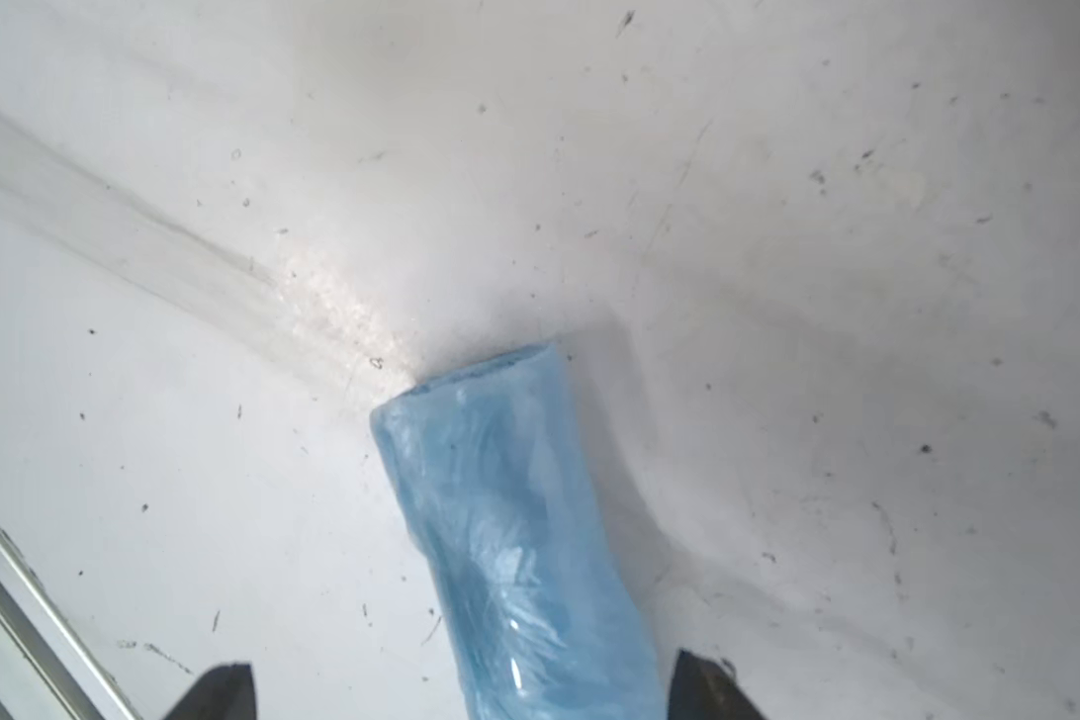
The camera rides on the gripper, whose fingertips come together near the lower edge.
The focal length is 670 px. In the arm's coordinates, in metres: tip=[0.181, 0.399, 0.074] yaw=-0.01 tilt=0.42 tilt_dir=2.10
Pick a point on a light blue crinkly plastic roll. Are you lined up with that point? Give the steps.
Light blue crinkly plastic roll: at (479, 439)
Where the gripper would land: (496, 610)
Offset right in the picture ~ -0.003 m
Offset up in the picture ~ 0.029 m
Picture right, in the arm's axes = (cos(yaw), sin(yaw)) = (cos(-0.01), sin(-0.01)) = (1.000, -0.010)
Picture up, in the arm's axes = (-sin(yaw), cos(yaw)) = (0.010, 1.000)
Move = offset right * picture right + offset up * picture up = -0.003 * (1.000, -0.010) + 0.029 * (0.010, 1.000) = (-0.003, 0.029) m
Target = tip + move = (0.181, 0.399) + (-0.003, 0.029) = (0.178, 0.428) m
Length of the move = sqrt((-0.003)**2 + 0.029**2) = 0.029 m
Lined up (within 0.02 m)? 0.029 >= 0.02, so no
